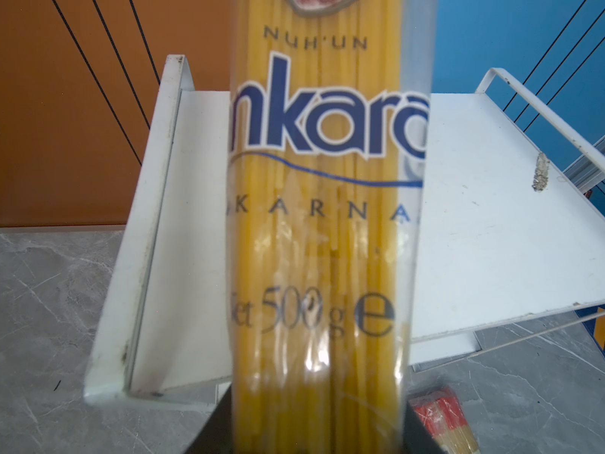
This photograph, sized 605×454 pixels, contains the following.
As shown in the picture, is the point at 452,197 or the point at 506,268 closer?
the point at 506,268

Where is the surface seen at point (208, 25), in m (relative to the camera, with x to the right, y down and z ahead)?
(-0.106, -0.213, 0.290)

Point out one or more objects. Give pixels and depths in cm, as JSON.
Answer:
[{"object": "shelf", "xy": [509, 220], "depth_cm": 16.3}]

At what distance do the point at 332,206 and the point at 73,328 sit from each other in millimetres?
534

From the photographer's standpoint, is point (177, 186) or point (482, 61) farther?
point (482, 61)

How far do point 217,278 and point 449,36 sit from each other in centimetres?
38.8

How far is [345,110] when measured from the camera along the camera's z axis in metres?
0.065

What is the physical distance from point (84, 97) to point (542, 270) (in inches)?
19.74

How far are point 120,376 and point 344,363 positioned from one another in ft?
0.235

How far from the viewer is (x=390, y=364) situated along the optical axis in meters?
0.059

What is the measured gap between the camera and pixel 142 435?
35.6 cm

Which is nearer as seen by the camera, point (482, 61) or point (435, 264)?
point (435, 264)

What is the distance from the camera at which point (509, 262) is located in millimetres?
144

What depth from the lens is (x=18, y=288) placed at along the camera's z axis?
0.445m

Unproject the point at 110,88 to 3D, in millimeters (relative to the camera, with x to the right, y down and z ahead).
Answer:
(-246, -167, 336)

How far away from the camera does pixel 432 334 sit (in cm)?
12.0

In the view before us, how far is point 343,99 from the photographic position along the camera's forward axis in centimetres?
6.5

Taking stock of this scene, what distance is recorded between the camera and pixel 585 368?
1.450 feet
